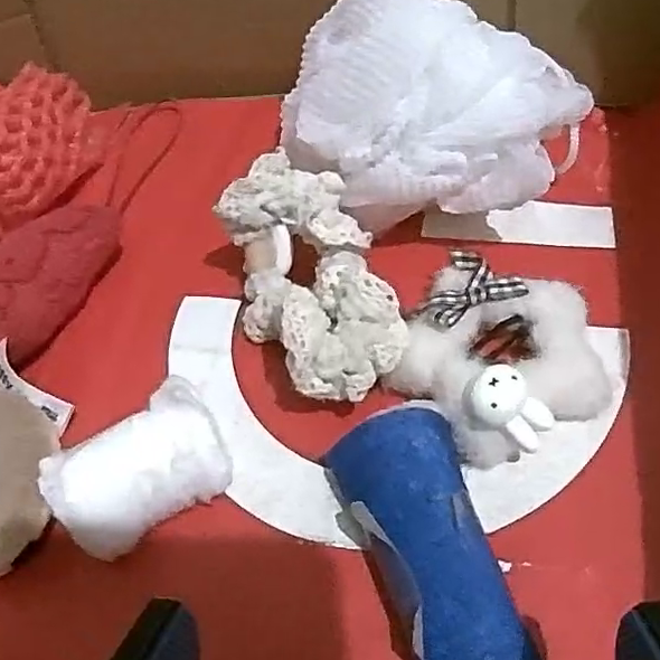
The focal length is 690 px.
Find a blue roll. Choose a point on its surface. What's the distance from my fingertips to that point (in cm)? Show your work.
Where the fingertips would meet: pixel (409, 623), depth ≈ 12.9 cm
Blue roll: pixel (398, 481), depth ≈ 15.6 cm
Forward = object depth - fingertip depth = 15.6 - 12.9 = 2.7 cm
Right of the fingertips ≈ -0.2 cm
Down from the fingertips ≈ -2.5 cm
Straight-line distance = sqrt(forward^2 + right^2 + down^2) = sqrt(2.7^2 + (-0.2)^2 + (-2.5)^2) = 3.7 cm
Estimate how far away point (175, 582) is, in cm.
16.3
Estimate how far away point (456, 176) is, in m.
0.187
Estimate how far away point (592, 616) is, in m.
0.154
